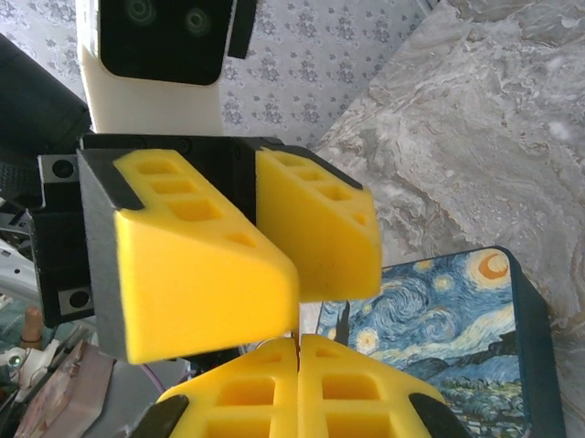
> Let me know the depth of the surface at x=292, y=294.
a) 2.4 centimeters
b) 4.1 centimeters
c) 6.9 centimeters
c)
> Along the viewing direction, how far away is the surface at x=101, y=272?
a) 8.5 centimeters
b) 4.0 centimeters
a)
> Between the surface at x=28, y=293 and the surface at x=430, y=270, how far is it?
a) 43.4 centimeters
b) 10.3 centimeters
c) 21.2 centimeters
a)
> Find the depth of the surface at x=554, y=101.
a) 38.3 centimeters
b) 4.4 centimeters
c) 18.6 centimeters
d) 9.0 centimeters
a)
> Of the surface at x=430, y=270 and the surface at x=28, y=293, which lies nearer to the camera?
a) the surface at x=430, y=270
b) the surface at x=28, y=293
a)
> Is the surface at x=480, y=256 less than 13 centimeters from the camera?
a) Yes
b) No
b)
